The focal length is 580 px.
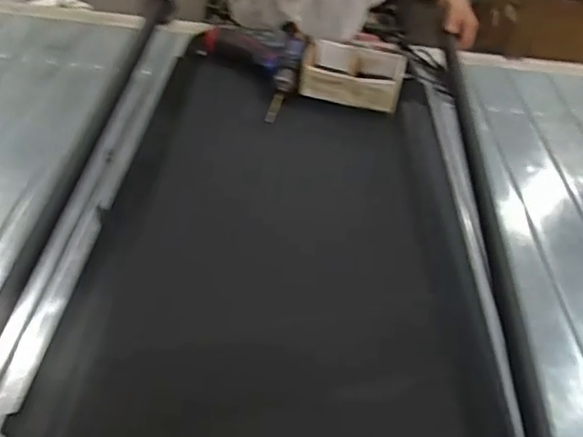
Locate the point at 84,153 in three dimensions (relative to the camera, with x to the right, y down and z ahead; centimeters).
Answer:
(-27.4, -8.5, 76.5)

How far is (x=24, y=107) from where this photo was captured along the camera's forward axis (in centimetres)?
117.7

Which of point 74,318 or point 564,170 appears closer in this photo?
point 74,318

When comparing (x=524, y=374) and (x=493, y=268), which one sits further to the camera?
(x=493, y=268)

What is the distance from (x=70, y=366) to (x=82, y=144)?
306 mm

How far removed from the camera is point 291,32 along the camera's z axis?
1.278 metres

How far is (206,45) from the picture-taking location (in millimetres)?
1177

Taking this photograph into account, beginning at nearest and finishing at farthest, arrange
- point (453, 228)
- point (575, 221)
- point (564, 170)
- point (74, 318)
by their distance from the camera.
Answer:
point (74, 318) < point (453, 228) < point (575, 221) < point (564, 170)

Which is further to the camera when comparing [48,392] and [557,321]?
[557,321]

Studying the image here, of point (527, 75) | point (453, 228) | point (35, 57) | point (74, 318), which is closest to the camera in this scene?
point (74, 318)

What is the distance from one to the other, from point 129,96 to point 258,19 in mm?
440

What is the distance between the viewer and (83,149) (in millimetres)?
764

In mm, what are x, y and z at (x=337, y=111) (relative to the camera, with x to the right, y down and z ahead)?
(82, -193, 1047)

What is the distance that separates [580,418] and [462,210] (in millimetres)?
304

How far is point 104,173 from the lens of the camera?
3.195 ft

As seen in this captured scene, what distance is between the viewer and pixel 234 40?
110.7cm

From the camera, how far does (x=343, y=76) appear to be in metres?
1.037

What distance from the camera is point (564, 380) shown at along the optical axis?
768 mm

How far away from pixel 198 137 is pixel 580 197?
706mm

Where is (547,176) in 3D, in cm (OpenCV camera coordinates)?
(50.8, -8.3, 115.1)

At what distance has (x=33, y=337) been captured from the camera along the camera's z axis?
74.2 centimetres

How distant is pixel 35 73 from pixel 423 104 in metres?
0.823

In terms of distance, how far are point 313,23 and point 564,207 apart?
705 millimetres
